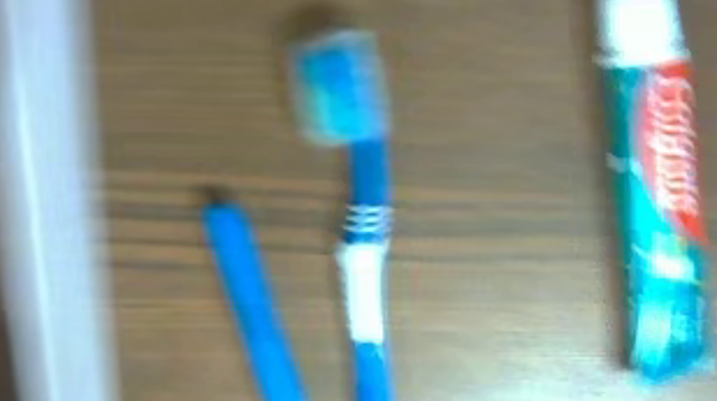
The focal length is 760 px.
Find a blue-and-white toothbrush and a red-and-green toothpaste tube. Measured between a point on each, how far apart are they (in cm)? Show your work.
Blue-and-white toothbrush: pixel (335, 61), depth ~ 25.7 cm
Red-and-green toothpaste tube: pixel (646, 54), depth ~ 25.5 cm
Difference in the image plane ~ 10.6 cm
Depth difference = 25.7 - 25.5 = 0.2 cm
Total distance = sqrt(difference in the image plane**2 + depth difference**2) = sqrt(10.6**2 + 0.2**2) = 10.6 cm
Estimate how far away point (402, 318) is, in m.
0.291
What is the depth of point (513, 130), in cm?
27.4
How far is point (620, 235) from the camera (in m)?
0.284
